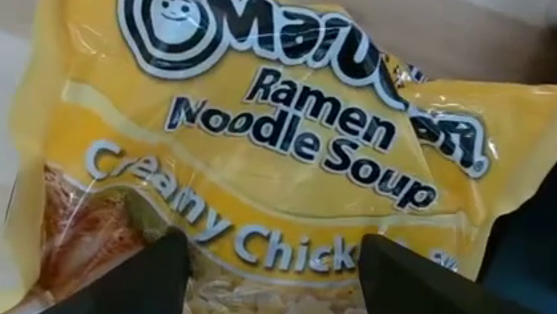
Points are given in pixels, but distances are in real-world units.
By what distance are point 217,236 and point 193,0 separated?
51 millimetres

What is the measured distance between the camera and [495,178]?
0.359 feet

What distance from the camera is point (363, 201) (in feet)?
0.339

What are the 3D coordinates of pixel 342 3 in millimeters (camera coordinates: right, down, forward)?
(15, -38, 111)

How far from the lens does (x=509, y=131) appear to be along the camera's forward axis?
0.108m

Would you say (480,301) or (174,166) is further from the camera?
(174,166)

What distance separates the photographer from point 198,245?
0.325ft

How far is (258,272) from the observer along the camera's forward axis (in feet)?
0.337

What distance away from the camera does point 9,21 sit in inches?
3.88

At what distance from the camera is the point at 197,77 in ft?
0.294

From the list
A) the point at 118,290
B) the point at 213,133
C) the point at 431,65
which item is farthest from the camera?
the point at 431,65

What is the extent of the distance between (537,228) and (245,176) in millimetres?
92

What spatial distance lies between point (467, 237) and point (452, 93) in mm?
36

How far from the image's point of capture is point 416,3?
0.376ft

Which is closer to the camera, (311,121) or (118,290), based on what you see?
(118,290)

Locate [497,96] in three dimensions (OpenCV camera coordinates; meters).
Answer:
(0.051, -0.014, 0.107)

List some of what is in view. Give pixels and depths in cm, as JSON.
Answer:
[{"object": "yellow crinkly creamy-chicken ramen packet", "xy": [269, 164], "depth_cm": 9.7}]
